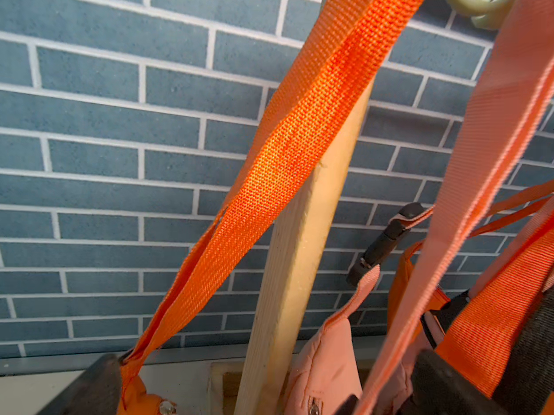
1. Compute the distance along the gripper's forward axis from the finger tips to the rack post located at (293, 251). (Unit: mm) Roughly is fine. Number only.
64
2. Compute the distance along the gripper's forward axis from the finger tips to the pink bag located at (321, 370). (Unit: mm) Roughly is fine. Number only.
85
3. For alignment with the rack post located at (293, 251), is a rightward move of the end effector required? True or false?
true
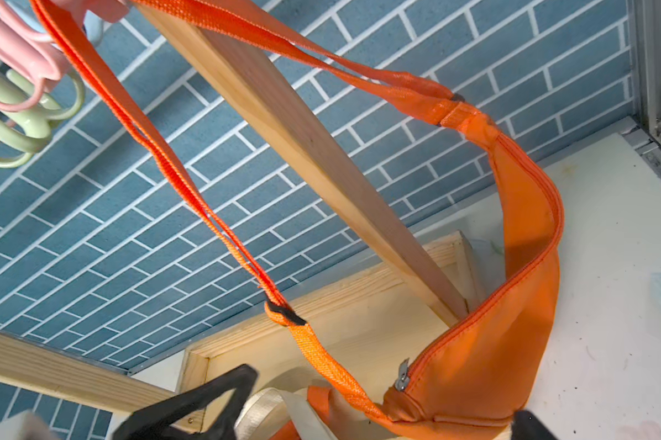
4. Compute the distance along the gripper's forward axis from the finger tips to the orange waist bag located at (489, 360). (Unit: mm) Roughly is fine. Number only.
172
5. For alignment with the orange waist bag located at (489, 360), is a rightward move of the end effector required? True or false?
true
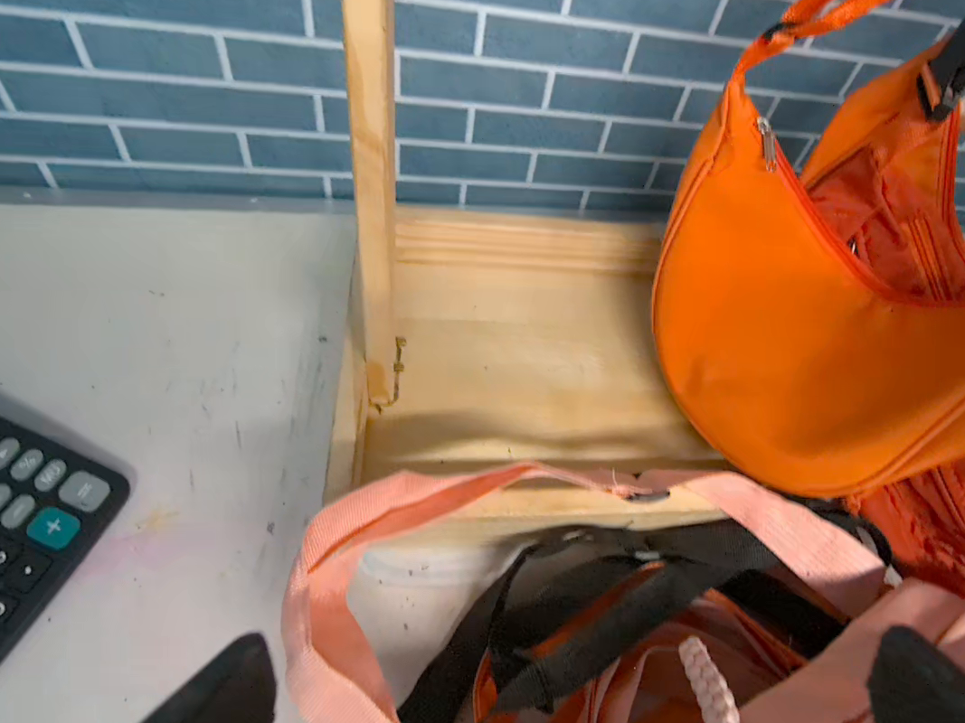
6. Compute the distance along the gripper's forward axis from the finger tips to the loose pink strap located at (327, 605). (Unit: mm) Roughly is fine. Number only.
121
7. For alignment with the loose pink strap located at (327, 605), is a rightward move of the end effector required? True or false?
false
